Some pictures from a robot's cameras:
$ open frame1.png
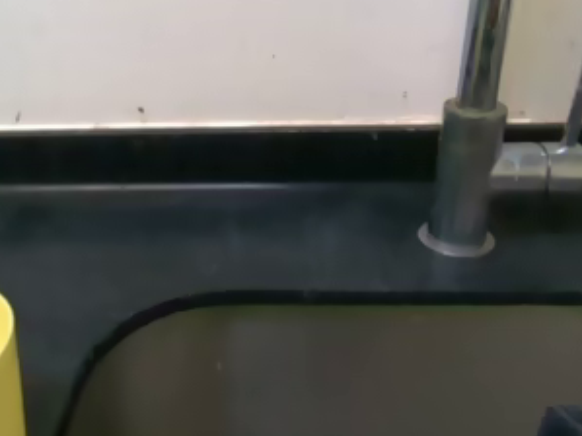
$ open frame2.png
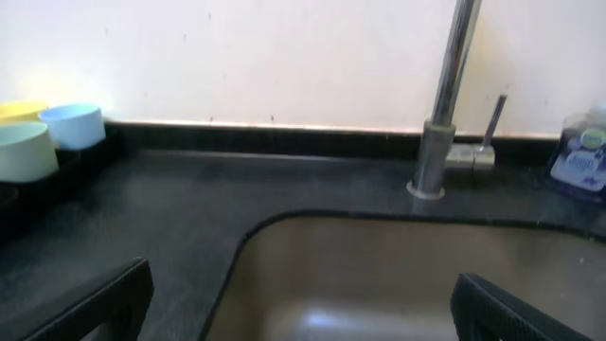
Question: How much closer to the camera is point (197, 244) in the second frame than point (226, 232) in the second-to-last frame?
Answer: 0.116 m

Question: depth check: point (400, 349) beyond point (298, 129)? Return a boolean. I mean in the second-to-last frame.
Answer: false

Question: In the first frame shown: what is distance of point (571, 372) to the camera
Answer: 0.374 m

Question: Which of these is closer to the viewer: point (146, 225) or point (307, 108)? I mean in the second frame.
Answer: point (146, 225)

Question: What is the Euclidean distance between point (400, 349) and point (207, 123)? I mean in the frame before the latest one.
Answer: 0.227 m

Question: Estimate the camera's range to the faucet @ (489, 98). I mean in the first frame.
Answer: 0.386 m

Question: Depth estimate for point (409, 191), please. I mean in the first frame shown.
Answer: 0.500 m

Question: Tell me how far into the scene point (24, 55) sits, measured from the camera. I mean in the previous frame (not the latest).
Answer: 0.460 m

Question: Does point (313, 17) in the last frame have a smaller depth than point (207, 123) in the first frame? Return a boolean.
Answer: true

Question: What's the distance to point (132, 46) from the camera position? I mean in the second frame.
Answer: 0.458 m

